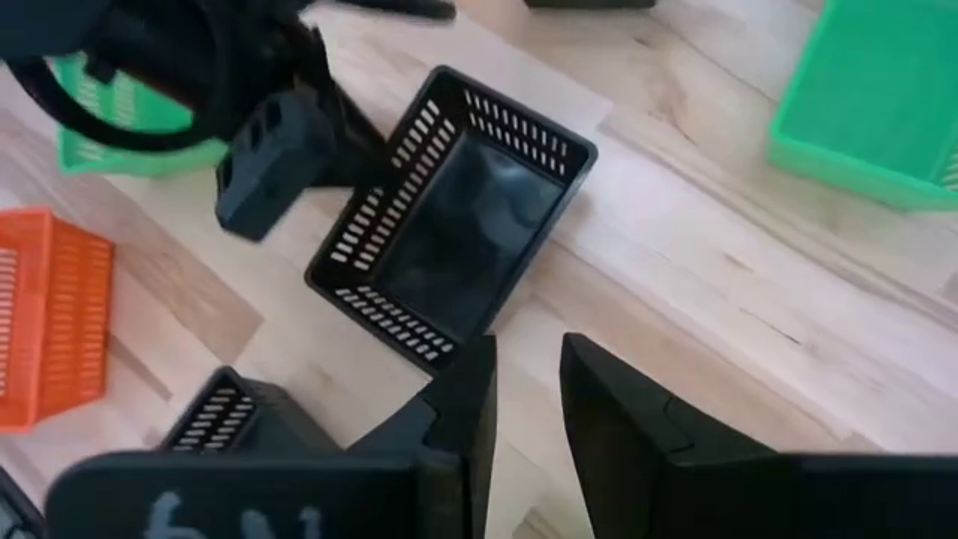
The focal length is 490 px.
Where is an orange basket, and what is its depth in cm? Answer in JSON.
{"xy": [54, 256], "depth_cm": 34.3}
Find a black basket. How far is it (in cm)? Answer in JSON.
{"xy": [434, 241], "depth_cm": 33.6}
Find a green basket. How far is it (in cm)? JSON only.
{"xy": [865, 119], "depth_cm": 28.8}
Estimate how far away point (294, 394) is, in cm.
34.6
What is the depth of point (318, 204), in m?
0.360
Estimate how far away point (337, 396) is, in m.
0.339
